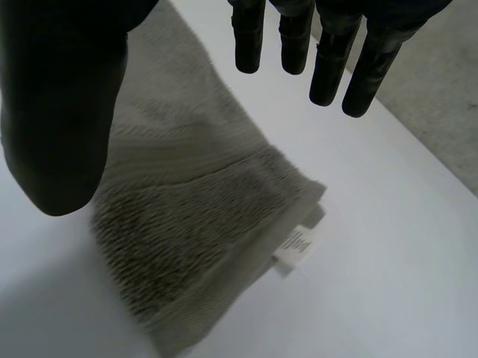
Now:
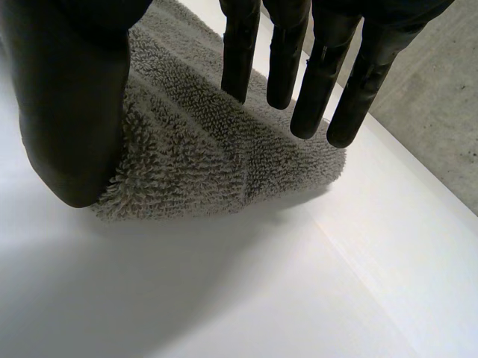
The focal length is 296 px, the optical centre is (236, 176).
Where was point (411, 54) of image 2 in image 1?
out of view
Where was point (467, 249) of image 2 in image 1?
[359, 133]
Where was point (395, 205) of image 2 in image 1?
[291, 100]
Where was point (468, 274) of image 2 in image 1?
[351, 152]
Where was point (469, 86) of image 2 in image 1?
out of view
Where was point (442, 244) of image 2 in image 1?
[334, 130]
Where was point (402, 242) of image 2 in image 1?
[290, 130]
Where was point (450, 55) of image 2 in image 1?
out of view
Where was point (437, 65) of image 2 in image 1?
out of view
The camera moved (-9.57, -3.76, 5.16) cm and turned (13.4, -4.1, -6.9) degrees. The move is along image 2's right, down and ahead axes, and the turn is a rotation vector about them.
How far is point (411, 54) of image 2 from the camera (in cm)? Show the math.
In image 1: out of view, so can't triangulate
Depth: about 62.9 cm
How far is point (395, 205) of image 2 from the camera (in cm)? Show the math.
In image 1: (291, 100)
Lens distortion: small
Without the rotation = (291, 100) rotated by (-13.4, 4.1, 6.9) degrees = (316, 178)
Disparity in x = 316 - 395 = -79 px
Pixels from centre = 316 - 236 = 80 px
Depth = (focal length * move right - pixels from centre * move ahead) / disparity = (296 * (-9.57) - 80 * 5.16) / (-79) = (-2832.72 - 412.8) / (-79) = -3245.52 / (-79) = 41.1 cm
